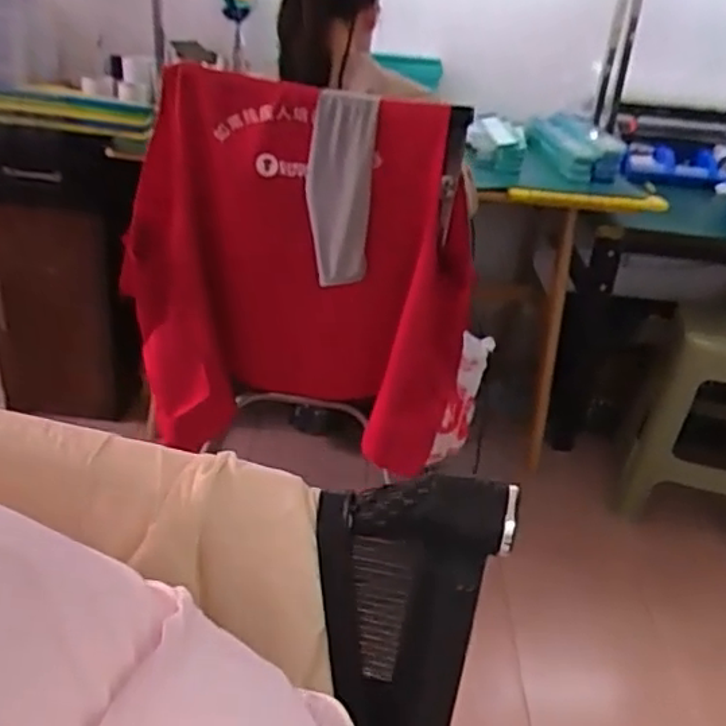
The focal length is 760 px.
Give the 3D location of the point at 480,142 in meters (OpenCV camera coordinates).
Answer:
(0.334, -0.630, 2.167)

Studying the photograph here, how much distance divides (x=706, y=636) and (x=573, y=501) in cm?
41.6

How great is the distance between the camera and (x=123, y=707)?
0.171 meters

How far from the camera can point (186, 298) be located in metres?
1.268

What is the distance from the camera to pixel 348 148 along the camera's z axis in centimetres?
121.4

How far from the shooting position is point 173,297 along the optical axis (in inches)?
50.01

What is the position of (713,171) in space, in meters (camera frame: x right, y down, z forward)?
(1.041, -0.569, 2.252)

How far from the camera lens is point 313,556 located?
0.303 metres

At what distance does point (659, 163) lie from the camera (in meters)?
2.263

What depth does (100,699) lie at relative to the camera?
169 mm

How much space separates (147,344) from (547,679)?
107.3 cm

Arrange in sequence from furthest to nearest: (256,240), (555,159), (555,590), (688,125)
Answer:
(688,125) → (555,159) → (555,590) → (256,240)

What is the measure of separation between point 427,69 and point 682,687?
184.8 centimetres

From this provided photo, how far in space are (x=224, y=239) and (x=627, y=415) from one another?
1.295 m

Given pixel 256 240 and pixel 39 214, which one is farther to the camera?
pixel 39 214

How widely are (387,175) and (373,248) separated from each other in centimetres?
12.1

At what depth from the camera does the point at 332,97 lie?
118.8 cm

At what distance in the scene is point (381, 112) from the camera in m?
1.176

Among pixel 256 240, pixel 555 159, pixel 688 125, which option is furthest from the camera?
pixel 688 125

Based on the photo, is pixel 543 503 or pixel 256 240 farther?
pixel 543 503

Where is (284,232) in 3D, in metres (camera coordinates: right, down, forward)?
(-0.128, -0.215, 1.252)

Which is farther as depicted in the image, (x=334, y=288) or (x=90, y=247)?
(x=90, y=247)

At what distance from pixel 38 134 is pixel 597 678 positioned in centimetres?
169.5
